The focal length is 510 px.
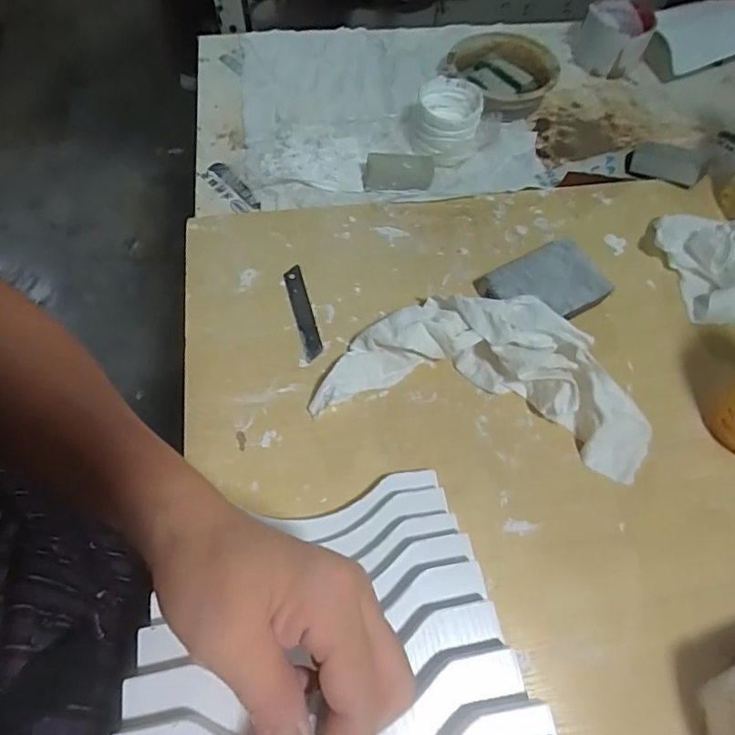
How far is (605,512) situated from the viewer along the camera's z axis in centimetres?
39.0

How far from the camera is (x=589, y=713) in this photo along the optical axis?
1.093 ft

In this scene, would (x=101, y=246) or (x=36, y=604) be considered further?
(x=101, y=246)

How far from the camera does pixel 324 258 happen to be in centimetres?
48.0

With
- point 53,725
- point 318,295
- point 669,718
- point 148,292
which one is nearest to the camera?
point 53,725

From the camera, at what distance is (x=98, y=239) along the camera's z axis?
1.583 metres

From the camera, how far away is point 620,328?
473 mm

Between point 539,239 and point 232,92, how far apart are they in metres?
0.408

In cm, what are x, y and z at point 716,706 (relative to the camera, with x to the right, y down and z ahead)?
(21.4, 20.8, 31.3)

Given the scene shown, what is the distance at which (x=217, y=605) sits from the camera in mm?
184

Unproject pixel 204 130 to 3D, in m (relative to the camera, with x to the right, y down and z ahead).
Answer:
(-0.187, -0.271, 0.585)

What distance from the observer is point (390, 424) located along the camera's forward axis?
417 mm

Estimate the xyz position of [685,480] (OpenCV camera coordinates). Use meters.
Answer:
(0.252, 0.089, 0.405)

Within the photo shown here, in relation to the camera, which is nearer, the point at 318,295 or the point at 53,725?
the point at 53,725

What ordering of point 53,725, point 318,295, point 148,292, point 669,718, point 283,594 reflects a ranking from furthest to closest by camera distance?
point 148,292
point 318,295
point 669,718
point 53,725
point 283,594

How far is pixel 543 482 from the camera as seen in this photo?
15.78 inches

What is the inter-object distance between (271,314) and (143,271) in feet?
4.194

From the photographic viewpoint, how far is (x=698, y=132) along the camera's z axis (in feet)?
1.998

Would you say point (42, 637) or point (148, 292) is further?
point (148, 292)

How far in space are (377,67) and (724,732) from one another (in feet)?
2.299

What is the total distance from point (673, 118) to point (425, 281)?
0.419 m

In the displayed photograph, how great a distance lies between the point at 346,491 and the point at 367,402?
7.5 cm

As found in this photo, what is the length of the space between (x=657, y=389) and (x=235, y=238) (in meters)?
0.409
